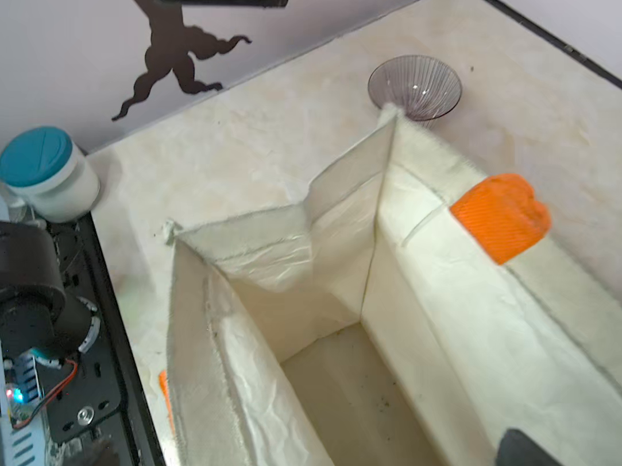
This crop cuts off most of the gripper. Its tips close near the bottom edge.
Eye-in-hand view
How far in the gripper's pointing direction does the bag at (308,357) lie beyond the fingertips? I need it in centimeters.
Roughly 23.3 cm.
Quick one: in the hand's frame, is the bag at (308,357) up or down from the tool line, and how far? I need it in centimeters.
Down by 18.4 cm.
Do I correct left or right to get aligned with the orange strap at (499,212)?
Right.
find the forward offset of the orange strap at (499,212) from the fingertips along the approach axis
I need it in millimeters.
Roughly 115 mm.
